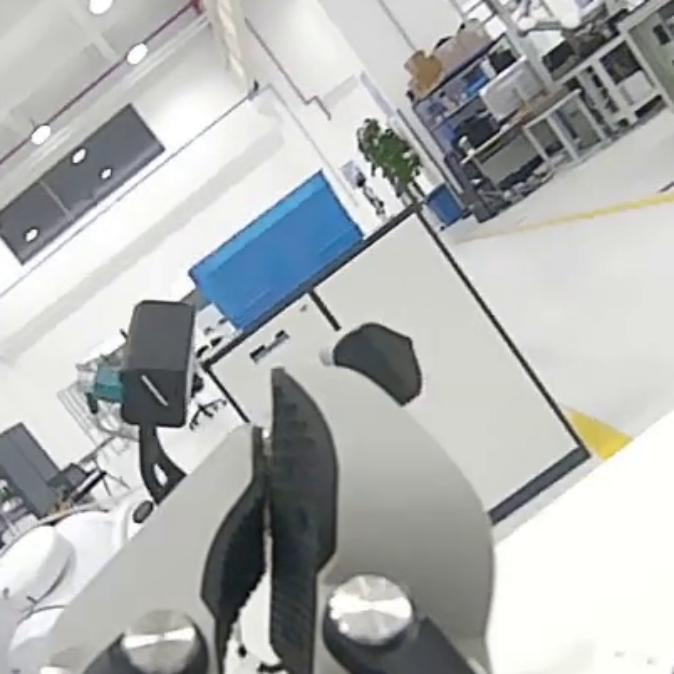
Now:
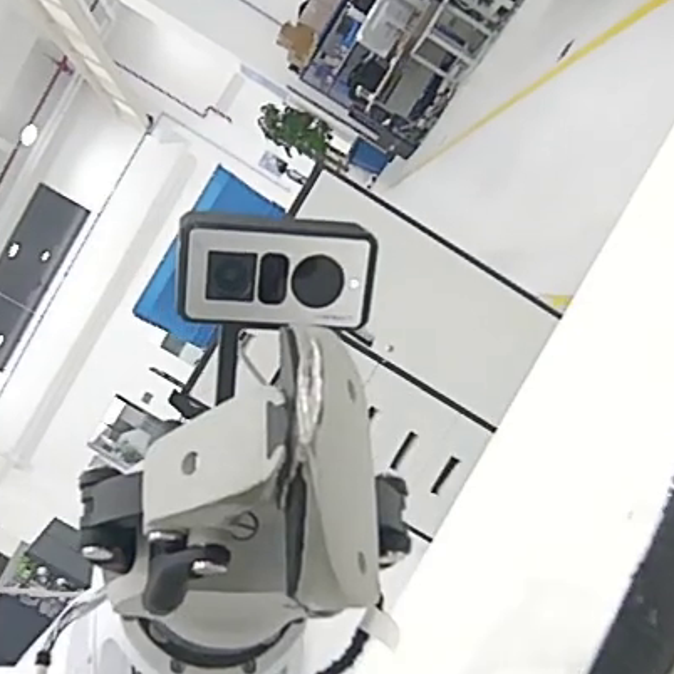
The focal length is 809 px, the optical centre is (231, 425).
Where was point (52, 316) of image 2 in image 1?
[91, 232]
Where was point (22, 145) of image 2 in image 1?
[127, 61]
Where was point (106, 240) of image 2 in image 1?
[169, 182]
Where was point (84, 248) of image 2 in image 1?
[146, 181]
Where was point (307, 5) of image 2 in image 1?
[446, 42]
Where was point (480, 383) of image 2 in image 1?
[468, 463]
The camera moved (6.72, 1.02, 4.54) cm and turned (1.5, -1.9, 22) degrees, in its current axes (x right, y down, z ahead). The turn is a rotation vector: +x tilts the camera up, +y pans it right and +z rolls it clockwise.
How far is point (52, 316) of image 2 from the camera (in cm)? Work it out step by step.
Same point in image 1: (91, 232)
Lens distortion: small
Without the rotation = (91, 232) rotated by (-1.5, 1.9, -22) degrees = (61, 315)
Shift in x = 61 − 52 = 9 px, too small to triangulate
Estimated depth ≈ 610.6 cm
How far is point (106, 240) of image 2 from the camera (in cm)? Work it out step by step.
Same point in image 1: (169, 182)
Lens distortion: small
Without the rotation = (169, 182) rotated by (-1.5, 1.9, -22) degrees = (114, 241)
Shift in x = 114 − 106 = 8 px, too small to triangulate
Estimated depth ≈ 604.2 cm
